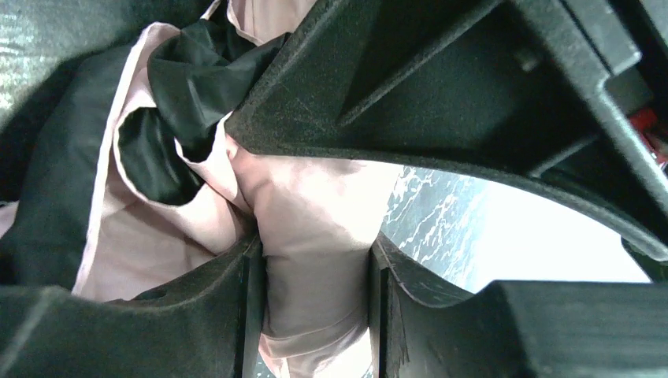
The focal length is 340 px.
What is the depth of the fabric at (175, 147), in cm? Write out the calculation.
Real size ≈ 9.4 cm
Endpoints: (60, 109), (382, 218)
Apparent size = √((382 − 60)² + (218 − 109)²) = 340 px
Depth = focal length × real size ÷ apparent size = 340 × 9.4 ÷ 340 = 9.4 cm
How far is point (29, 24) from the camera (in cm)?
7.9
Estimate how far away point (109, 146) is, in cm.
8.3
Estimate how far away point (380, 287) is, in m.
0.099
